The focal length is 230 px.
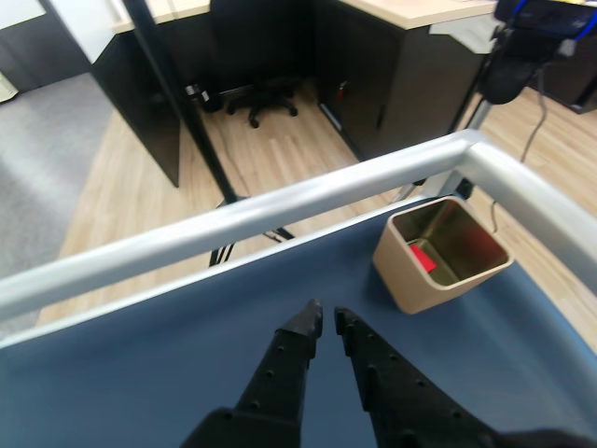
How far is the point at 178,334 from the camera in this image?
0.900 feet

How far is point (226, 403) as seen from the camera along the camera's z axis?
24.0 centimetres

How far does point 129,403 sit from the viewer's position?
24.6cm

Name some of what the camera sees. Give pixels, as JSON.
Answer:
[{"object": "container", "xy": [410, 281]}, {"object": "red cube", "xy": [422, 259]}, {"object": "silver rail", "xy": [281, 210]}]

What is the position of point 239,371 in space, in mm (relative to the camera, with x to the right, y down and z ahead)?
(-58, 161, 252)

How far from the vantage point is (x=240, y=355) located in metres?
0.259

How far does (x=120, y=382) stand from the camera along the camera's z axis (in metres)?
0.256

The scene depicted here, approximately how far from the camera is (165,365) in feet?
0.855

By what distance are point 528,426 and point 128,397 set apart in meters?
0.401

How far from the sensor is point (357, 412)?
0.752 ft

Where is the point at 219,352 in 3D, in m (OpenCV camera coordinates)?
(-0.082, 0.146, 0.262)

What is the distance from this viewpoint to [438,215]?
263 mm

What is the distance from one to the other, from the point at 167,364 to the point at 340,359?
195 millimetres
